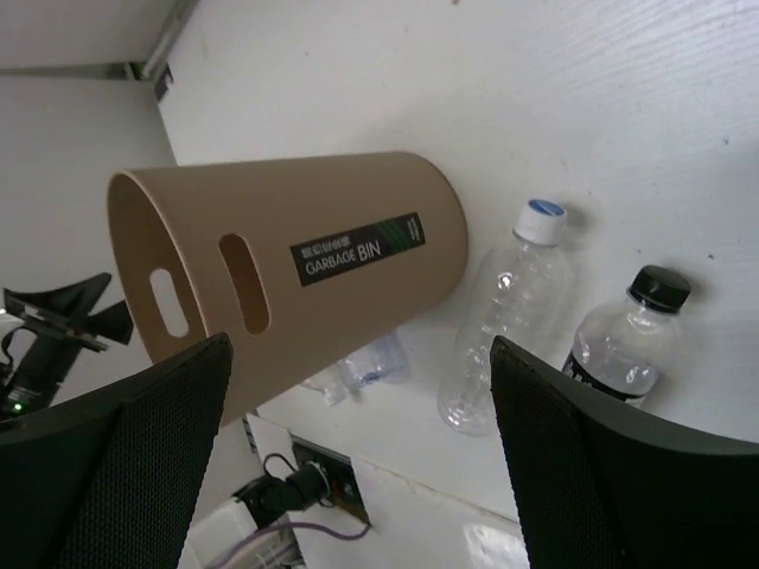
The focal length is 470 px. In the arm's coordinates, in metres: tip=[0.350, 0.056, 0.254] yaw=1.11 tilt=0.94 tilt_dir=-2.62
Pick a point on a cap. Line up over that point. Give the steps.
Cap: pixel (659, 289)
Spot straight below the gripper: (654, 218)
Gap right in the image: about 0.025 m
Gap up in the image: about -0.031 m
Image right, in the arm's axes = (cos(yaw), sin(yaw)) = (cos(1.11), sin(1.11)) = (0.445, 0.896)
Image up, in the arm's axes = (-sin(yaw), cos(yaw)) = (-0.896, 0.445)
Move = gap right * image right + gap up * image up = 0.025 * (0.445, 0.896) + (-0.031) * (-0.896, 0.445) = (0.039, 0.009) m
Goal = tip + move = (0.350, 0.056) + (0.039, 0.009) = (0.389, 0.065) m
Distance to move = sqrt(0.039^2 + 0.009^2) = 0.040 m
Lined up already (within 0.02 m)? 0.040 >= 0.02, so no
